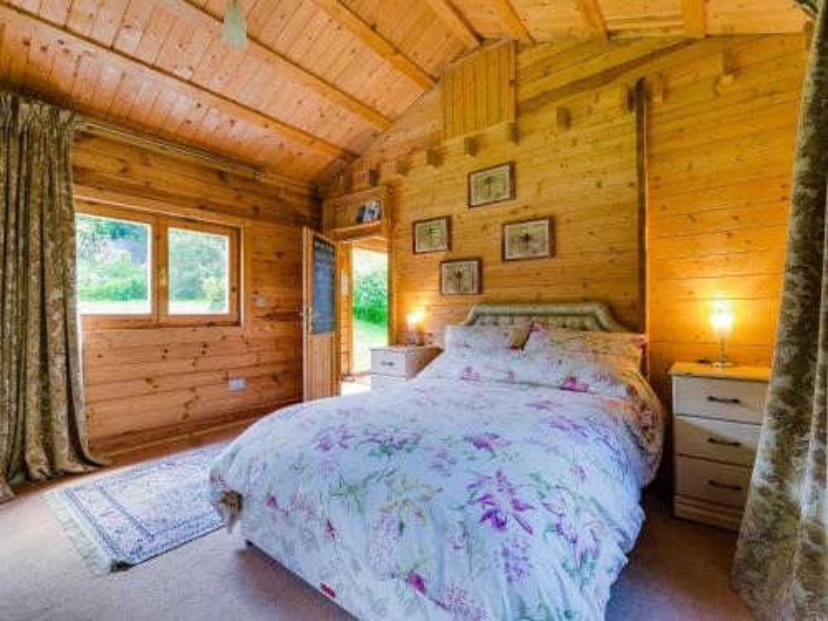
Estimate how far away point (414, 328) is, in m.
4.066
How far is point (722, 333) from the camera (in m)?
2.417
